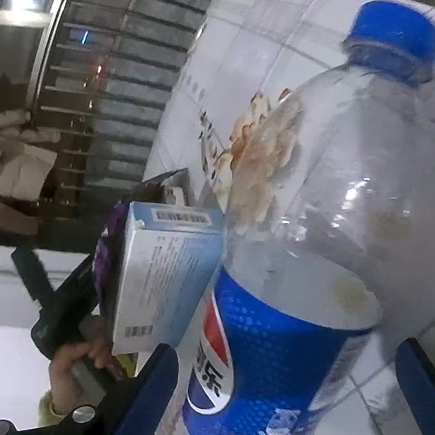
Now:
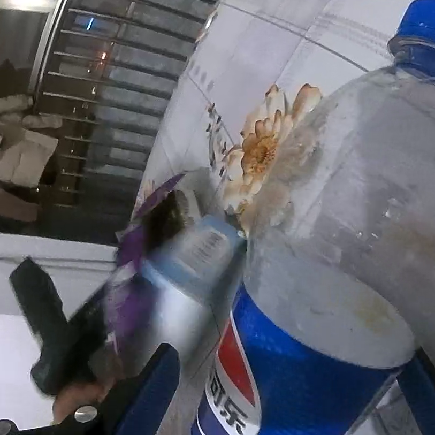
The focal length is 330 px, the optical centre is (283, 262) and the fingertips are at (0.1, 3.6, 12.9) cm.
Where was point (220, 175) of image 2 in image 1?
[211, 179]
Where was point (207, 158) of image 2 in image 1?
[200, 164]
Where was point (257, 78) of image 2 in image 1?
[243, 86]
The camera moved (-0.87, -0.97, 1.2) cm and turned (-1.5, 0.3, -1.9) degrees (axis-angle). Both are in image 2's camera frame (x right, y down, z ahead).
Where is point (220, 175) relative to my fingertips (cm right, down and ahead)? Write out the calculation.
Same point in image 1: (211, 179)
Lens distortion: small
Without the rotation = (211, 179) rotated by (1.5, -0.3, 1.9) degrees = (212, 167)
Shift in x = 212 - 220 = -8 px, too small to triangulate
Estimated depth ≈ 24.8 cm
Right of the camera ≈ -4.9 cm
Down from the camera ≈ -6.7 cm
From the fingertips = (right, down, depth) - fingertips = (-4.9, -6.7, 24.8) - (0.1, 3.6, 12.9) = (-5.0, -10.3, 11.9) cm
Is that point where the fingertips would close? no
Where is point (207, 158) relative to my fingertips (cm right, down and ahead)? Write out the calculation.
Same point in image 1: (200, 164)
Lens distortion: small
Without the rotation = (200, 164) rotated by (1.5, -0.3, 1.9) degrees = (201, 152)
Shift in x = 201 - 207 = -6 px, too small to triangulate
Estimated depth ≈ 27.2 cm
Right of the camera ≈ -6.6 cm
Down from the camera ≈ -9.0 cm
From the fingertips = (right, down, depth) - fingertips = (-6.6, -9.0, 27.2) - (0.1, 3.6, 12.9) = (-6.7, -12.6, 14.3) cm
Is that point where the fingertips would close? no
